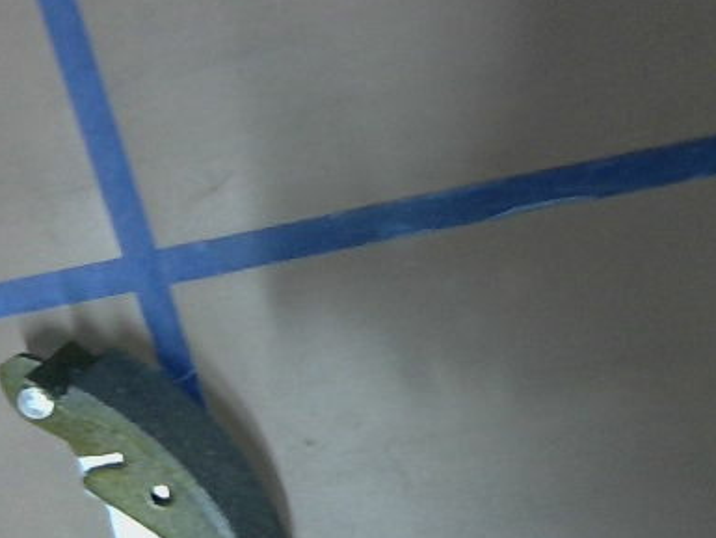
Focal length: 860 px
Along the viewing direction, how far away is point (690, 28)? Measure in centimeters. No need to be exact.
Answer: Approx. 21 cm
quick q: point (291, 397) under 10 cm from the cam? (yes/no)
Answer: No
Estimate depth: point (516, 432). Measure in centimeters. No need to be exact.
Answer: Approx. 24 cm
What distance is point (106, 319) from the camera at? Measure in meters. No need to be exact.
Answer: Approx. 0.24 m
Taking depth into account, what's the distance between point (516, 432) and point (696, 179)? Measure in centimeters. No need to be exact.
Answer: Approx. 8 cm
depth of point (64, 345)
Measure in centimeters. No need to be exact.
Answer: Approx. 24 cm
